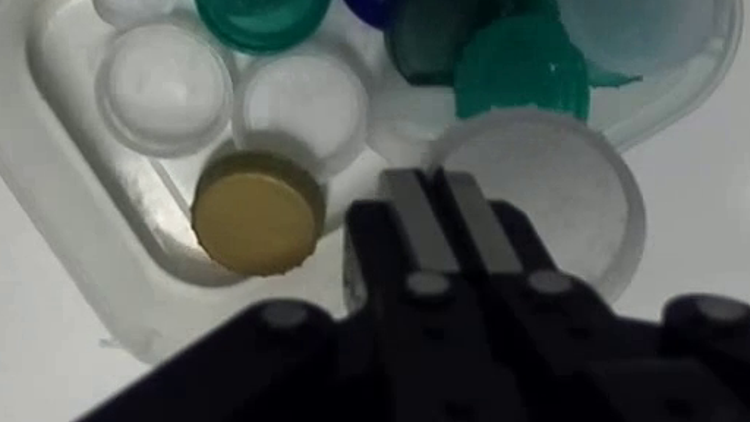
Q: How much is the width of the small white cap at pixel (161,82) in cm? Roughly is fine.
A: Approximately 4 centimetres.
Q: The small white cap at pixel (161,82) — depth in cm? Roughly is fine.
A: Approximately 30 centimetres.
